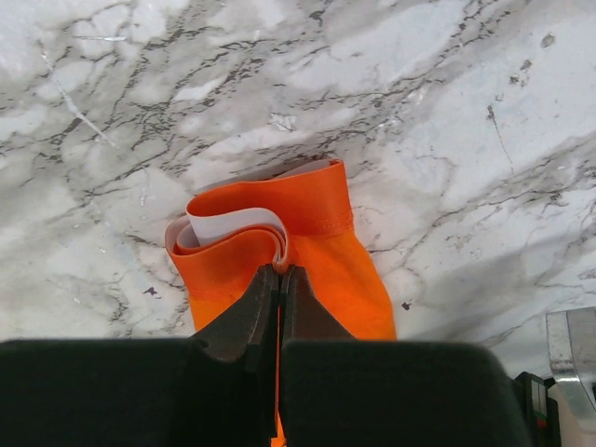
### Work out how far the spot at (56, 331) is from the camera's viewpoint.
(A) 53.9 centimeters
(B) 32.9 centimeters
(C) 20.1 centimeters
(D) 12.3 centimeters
C

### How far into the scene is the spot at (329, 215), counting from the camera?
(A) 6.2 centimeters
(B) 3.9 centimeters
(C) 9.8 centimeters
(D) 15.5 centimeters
D

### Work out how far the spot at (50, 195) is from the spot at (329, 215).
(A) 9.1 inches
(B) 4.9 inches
B

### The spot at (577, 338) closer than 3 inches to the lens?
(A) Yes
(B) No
B

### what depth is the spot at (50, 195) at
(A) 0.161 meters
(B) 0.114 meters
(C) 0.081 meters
A

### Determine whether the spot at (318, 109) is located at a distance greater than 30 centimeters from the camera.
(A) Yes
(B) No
B

